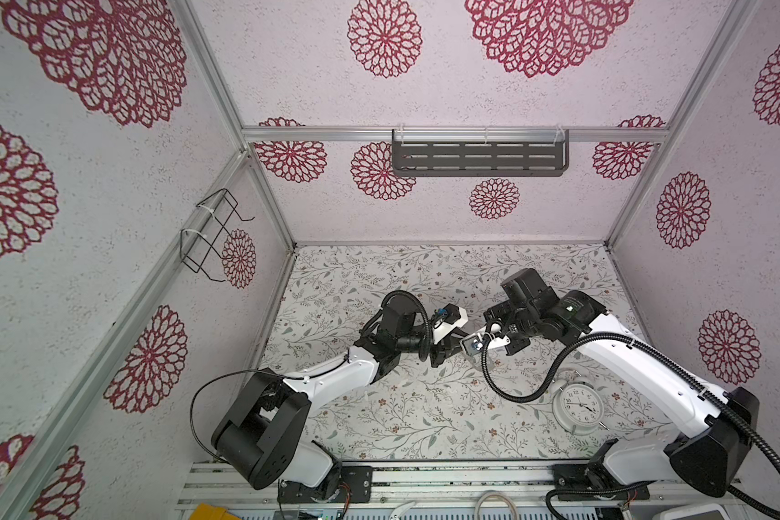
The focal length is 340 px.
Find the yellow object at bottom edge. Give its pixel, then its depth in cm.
(204, 511), 71.5 cm
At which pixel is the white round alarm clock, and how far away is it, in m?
(578, 408), 0.826 m
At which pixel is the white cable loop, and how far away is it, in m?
(478, 502), 0.720 m
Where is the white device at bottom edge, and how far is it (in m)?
(709, 511), 0.687 m
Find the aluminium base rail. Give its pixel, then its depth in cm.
(404, 485), 77.0 cm
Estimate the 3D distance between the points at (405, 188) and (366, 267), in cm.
30.1
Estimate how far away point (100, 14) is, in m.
0.565
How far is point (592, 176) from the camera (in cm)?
108.3
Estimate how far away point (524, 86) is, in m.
0.871
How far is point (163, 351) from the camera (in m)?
0.709
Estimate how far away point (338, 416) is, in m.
0.853
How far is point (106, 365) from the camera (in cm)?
54.6
